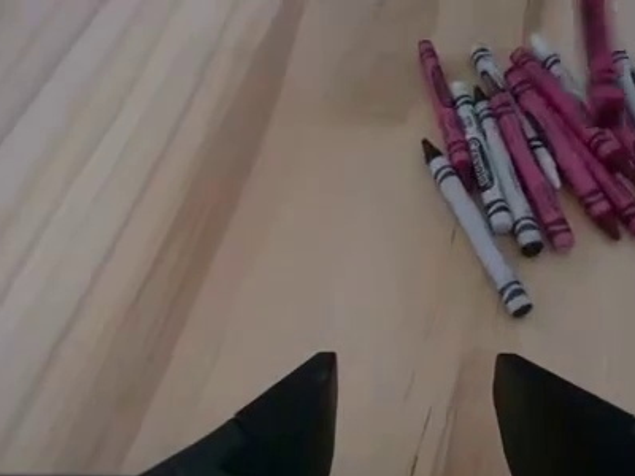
- How far would the fingers have to move in a straight line to touch the silvery-grey crayon at pixel 513,294 in metres?
- Around 0.092 metres.
- how far ahead along the gripper direction is the pink crayon at pixel 459,157
Use metres.
- Around 0.132 metres.
- What's the fingertip-to-target distance if the target is the grey crayon at pixel 526,227 in metres?
- Around 0.115 metres.
- What direction, left or right, puts the gripper in line with the pink crayon at pixel 459,157?
- Right.
